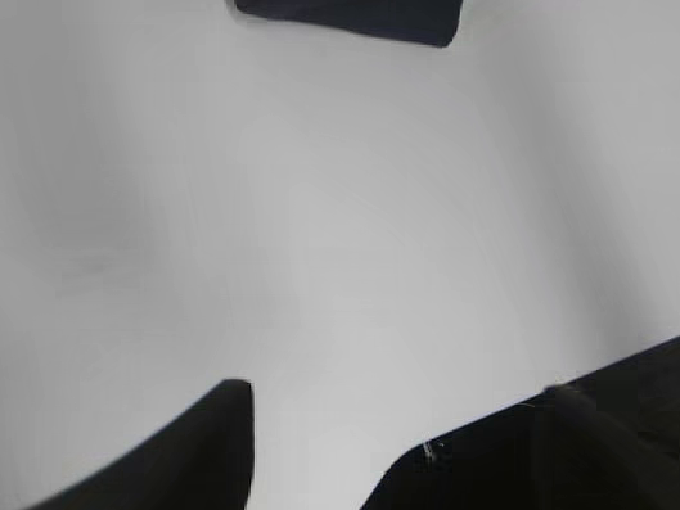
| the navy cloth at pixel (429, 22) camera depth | 38.3 centimetres. |
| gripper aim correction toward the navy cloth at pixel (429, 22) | 1.9 centimetres right, 8.4 centimetres up. |
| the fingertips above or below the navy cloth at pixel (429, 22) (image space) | Below. |
